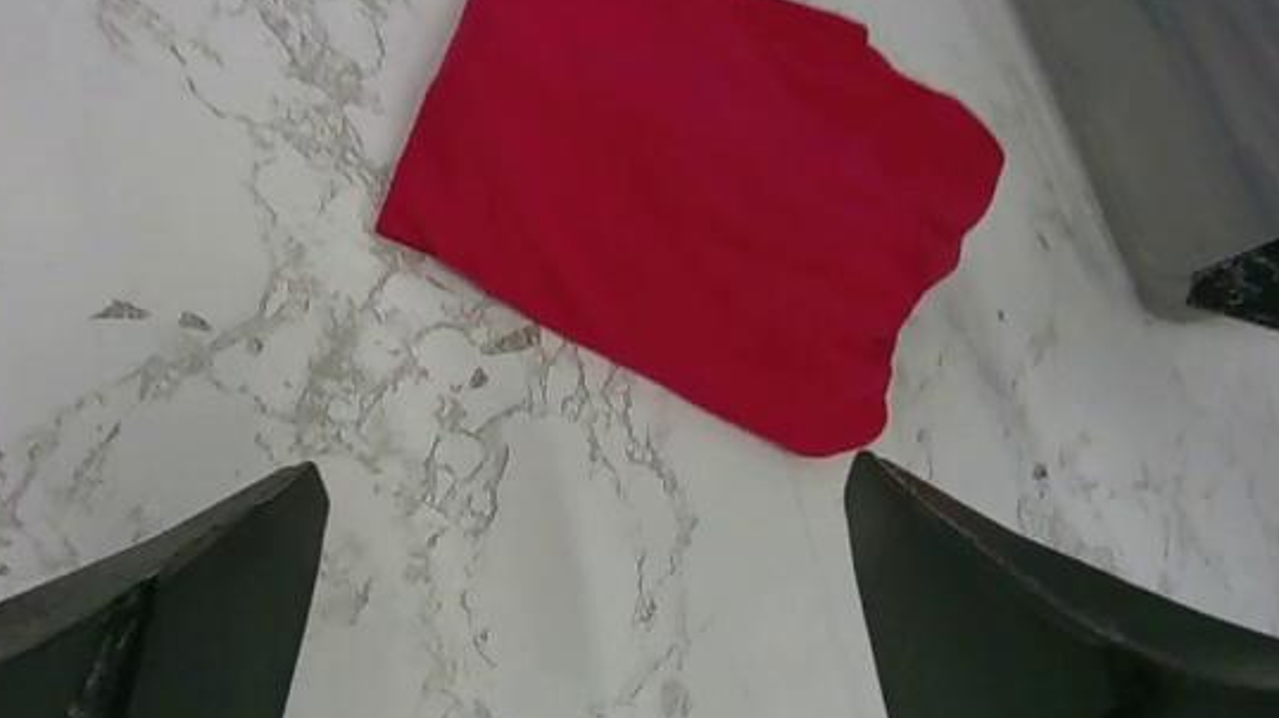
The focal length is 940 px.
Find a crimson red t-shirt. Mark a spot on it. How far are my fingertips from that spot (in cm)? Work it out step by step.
Where the fingertips would meet: at (580, 487), depth ~ 14.9 cm
Crimson red t-shirt: at (681, 162), depth ~ 38.6 cm
Forward = object depth - fingertip depth = 38.6 - 14.9 = 23.7 cm
Right of the fingertips ~ 3.9 cm
Down from the fingertips ~ -10.4 cm
Total distance = sqrt(forward**2 + right**2 + down**2) = sqrt(23.7**2 + 3.9**2 + (-10.4)**2) = 26.2 cm
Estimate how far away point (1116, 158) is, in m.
0.612
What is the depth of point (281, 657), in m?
0.129
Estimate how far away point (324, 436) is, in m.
0.286
